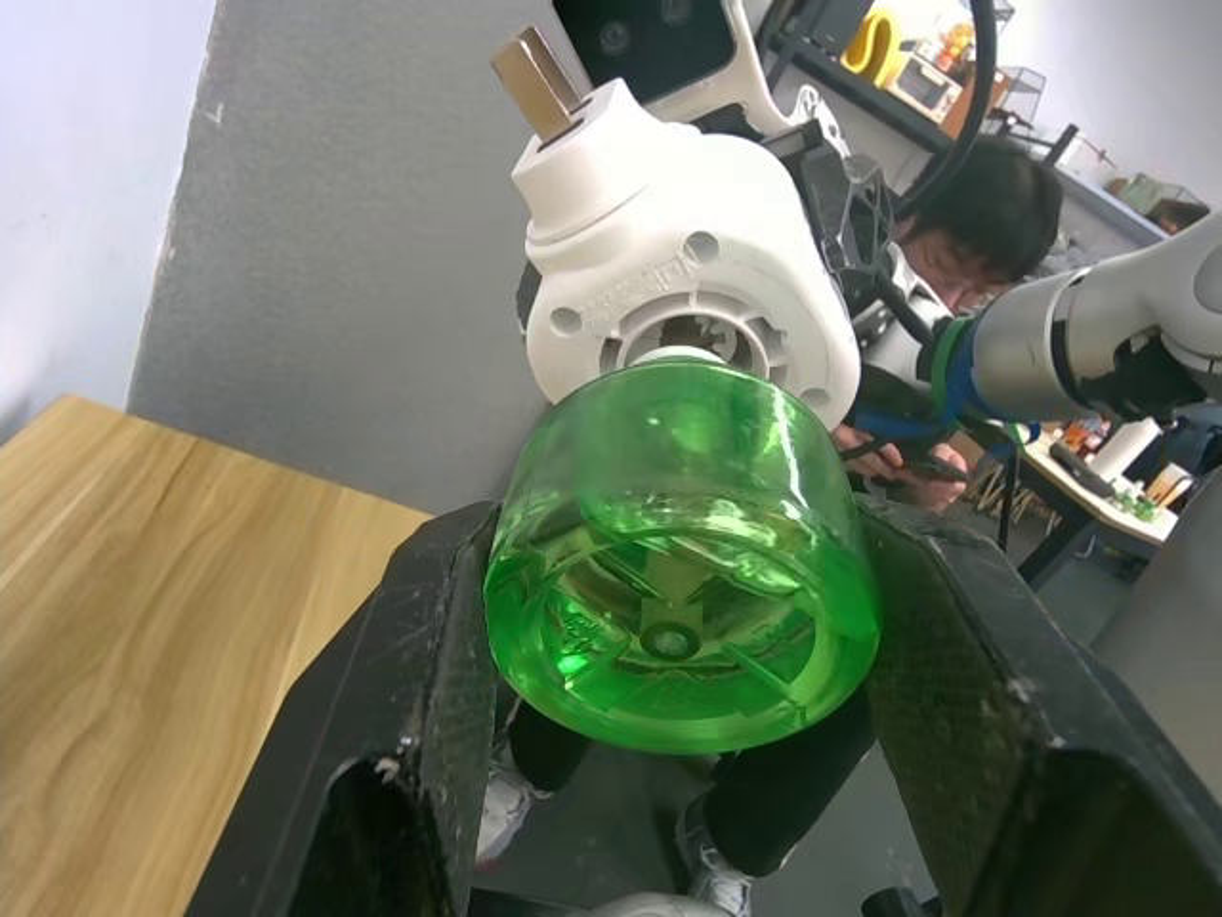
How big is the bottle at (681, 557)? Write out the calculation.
Real size ≈ 4.9 cm
Edges: (681, 360), (681, 753)
Size in pixels = 753 - 360 = 393 px
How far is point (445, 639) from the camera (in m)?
0.07
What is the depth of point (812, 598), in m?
0.08
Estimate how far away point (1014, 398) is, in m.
0.32
